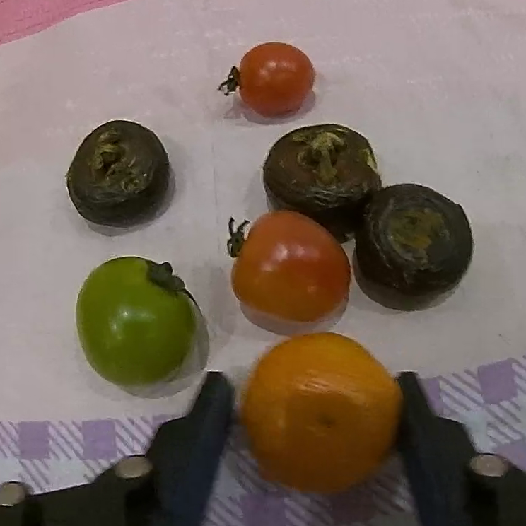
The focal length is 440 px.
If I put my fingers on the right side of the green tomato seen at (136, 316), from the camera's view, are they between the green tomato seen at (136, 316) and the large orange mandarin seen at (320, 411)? yes
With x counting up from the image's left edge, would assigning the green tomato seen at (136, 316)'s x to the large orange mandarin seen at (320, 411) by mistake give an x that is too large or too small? too small
